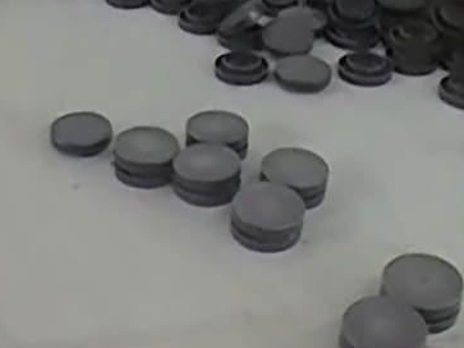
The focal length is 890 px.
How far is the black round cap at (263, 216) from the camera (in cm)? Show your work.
Opposite edges: (230, 216), (304, 216)
Actual size ≈ 3.5 cm
Size in the image = 304 - 230 = 74 px
Depth = focal length · actual size / size in the image = 890 · 3.5 / 74 = 42.1 cm
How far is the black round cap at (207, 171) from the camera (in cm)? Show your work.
Opposite edges: (172, 176), (241, 176)
Actual size ≈ 3.4 cm
Size in the image = 241 - 172 = 69 px
Depth = focal length · actual size / size in the image = 890 · 3.4 / 69 = 43.9 cm
